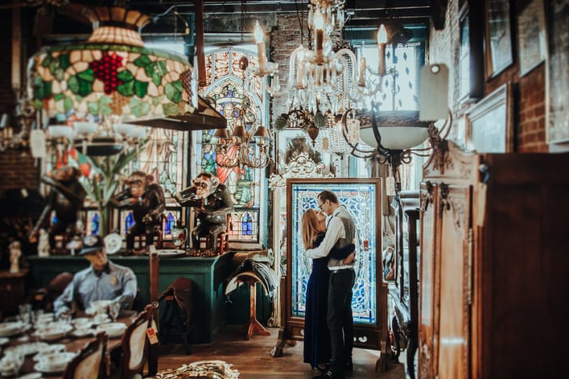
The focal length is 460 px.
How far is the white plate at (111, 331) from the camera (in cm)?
268.1
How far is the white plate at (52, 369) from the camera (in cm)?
224.2
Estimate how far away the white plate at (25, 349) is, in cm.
220.5
